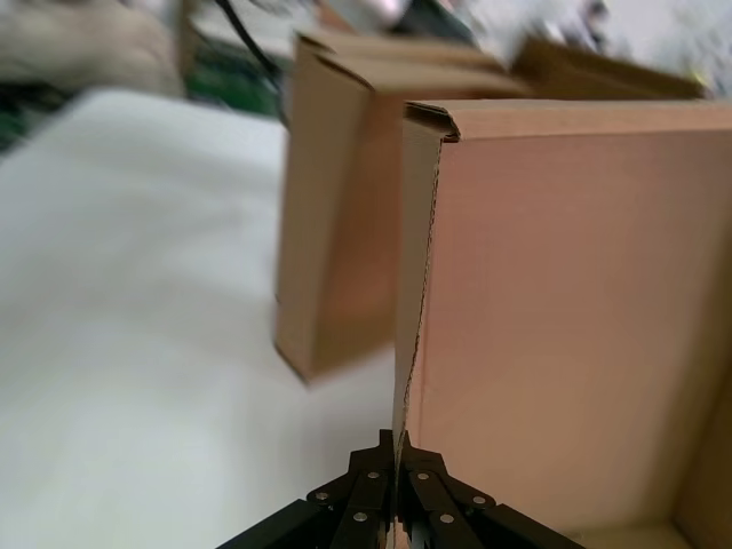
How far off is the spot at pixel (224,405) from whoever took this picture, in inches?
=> It's 12.6 in away.
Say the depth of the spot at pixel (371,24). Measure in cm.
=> Roughly 39.6 cm from the viewpoint.
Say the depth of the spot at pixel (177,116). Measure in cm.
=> Estimated at 66.4 cm.
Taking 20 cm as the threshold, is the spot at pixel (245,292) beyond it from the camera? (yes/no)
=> yes
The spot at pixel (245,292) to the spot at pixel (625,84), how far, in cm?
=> I get 34.3 cm.
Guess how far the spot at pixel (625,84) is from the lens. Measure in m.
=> About 0.302 m.
